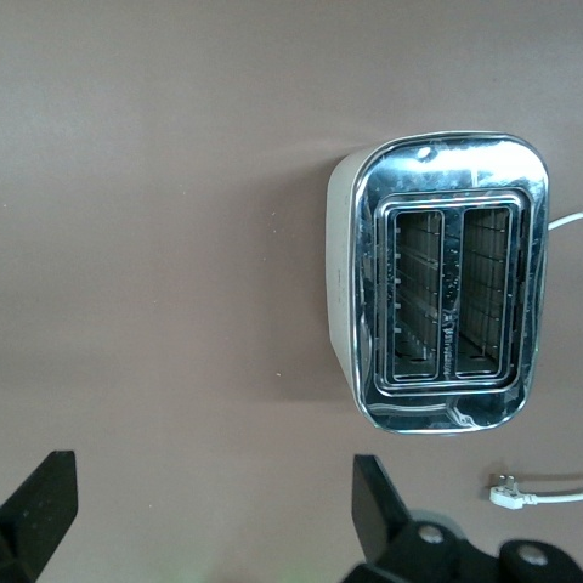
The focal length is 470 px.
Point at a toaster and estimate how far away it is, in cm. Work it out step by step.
Position in the image: (441, 279)
Edge pixels: (355, 404), (521, 139)
Apparent span = √((521 − 355)² + (404 − 139)²) = 313 px
Real span ≈ 24.4 cm
Depth = focal length × real span / apparent span = 470 × 24.4 / 313 = 36.6 cm
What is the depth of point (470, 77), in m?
0.503
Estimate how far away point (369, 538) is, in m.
0.124
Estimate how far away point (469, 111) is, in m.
0.510
